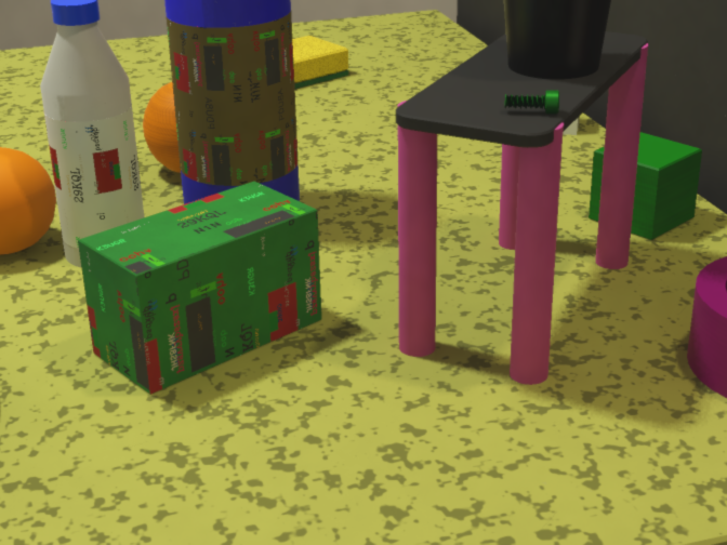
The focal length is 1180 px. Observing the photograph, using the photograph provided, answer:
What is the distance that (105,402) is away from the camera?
2.191 ft

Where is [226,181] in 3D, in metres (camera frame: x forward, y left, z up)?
(0.845, 0.098, 0.065)

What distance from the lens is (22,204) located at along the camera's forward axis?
0.809 meters

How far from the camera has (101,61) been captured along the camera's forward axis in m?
0.769

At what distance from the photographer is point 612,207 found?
2.579 feet

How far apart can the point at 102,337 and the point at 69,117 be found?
0.531ft

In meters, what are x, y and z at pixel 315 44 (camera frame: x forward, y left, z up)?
(1.209, 0.049, 0.233)

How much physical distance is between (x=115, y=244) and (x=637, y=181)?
14.79 inches

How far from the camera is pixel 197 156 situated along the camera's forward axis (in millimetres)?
845

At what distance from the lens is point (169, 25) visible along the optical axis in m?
0.820

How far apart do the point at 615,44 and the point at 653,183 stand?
12.5 cm

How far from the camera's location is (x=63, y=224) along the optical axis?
2.682 feet

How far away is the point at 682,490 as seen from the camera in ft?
1.927

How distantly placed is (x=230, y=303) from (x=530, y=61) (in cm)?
22.4

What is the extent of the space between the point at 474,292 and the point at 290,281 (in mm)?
132

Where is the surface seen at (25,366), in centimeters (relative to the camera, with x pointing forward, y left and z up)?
(70.6, 20.2, -5.6)

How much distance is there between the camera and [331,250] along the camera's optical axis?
0.841m

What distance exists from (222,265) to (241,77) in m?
0.187
